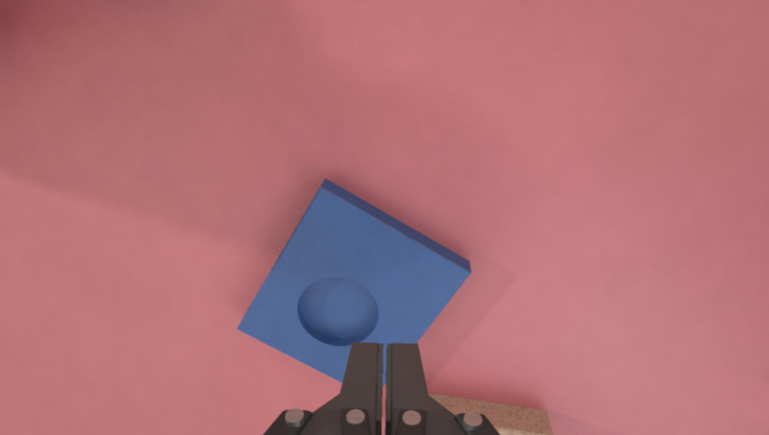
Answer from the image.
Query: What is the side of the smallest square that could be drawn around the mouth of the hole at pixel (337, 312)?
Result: About 3.5 cm.
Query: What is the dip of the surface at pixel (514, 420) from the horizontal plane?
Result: About 90 deg.
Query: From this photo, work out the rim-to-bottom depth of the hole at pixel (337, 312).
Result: About 0.5 cm.
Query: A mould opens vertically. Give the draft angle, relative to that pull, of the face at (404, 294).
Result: About 90 deg.
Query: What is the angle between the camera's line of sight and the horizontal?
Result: About 66 deg.
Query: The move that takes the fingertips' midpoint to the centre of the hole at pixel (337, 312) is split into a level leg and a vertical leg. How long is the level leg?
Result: About 3.4 cm.
